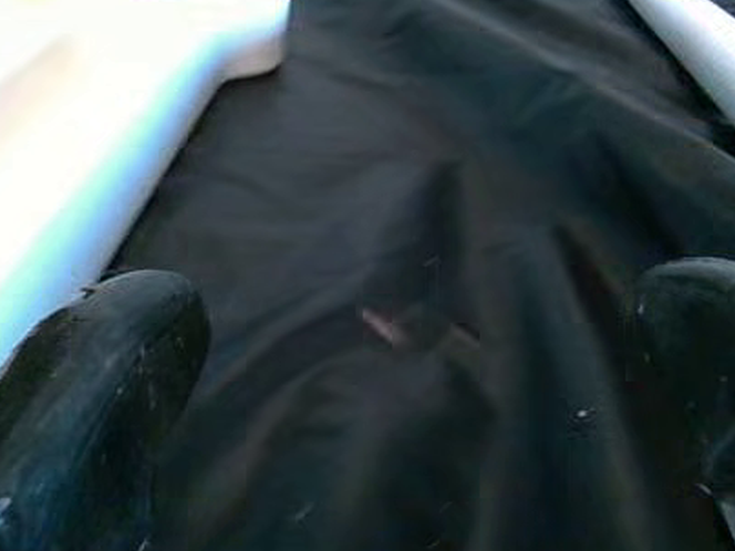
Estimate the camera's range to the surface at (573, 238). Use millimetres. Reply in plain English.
The surface at (573, 238) appears at a camera distance of 216 mm.

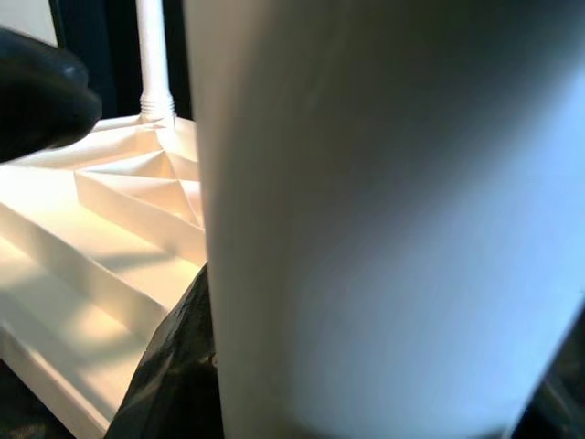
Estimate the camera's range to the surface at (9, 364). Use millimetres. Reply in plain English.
The surface at (9, 364) appears at a camera distance of 171 mm.

